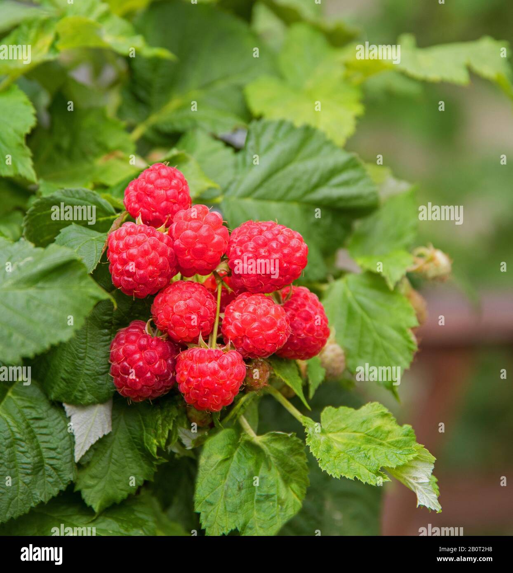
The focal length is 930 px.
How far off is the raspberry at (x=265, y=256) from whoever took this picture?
255 millimetres
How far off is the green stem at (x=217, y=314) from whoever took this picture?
260 millimetres
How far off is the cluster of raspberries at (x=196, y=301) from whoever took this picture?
254 millimetres
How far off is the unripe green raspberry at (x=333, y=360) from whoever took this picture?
310 millimetres
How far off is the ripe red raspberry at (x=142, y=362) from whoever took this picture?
256 millimetres
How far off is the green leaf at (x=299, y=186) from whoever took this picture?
326 millimetres
